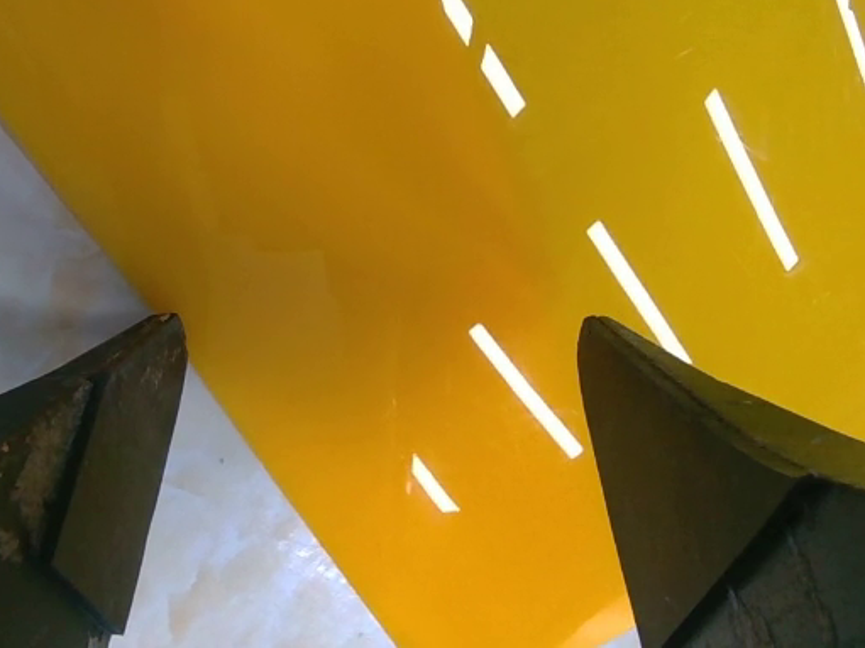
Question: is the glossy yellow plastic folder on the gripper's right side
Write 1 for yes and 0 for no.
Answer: 1

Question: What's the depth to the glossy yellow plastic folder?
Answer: 14.9 cm from the camera.

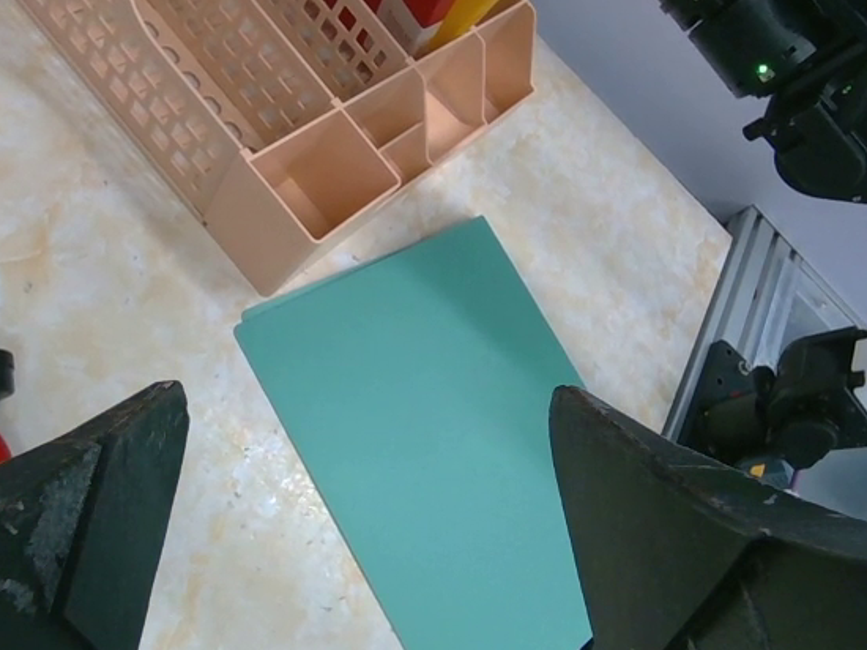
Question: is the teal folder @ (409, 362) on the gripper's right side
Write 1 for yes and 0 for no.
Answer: 1

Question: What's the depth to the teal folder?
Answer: 49.7 cm from the camera.

